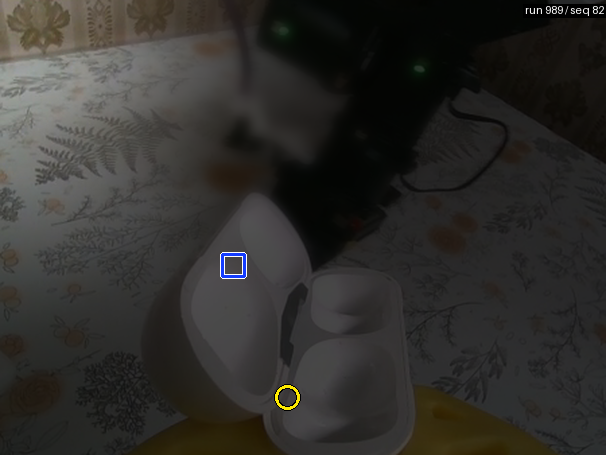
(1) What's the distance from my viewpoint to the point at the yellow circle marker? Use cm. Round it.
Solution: 7 cm
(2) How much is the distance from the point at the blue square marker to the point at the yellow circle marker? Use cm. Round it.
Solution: 2 cm
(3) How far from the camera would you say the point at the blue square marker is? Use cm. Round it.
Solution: 8 cm
